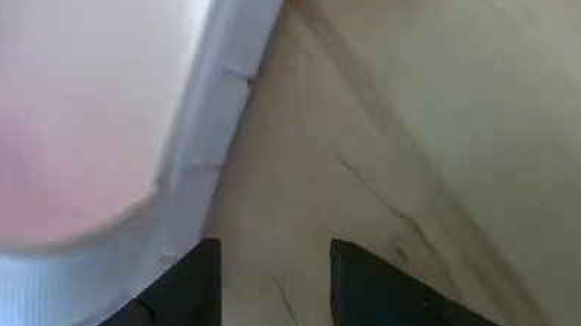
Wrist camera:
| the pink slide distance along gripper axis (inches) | 2 |
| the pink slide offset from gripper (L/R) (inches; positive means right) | -3 |
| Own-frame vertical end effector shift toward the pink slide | up |
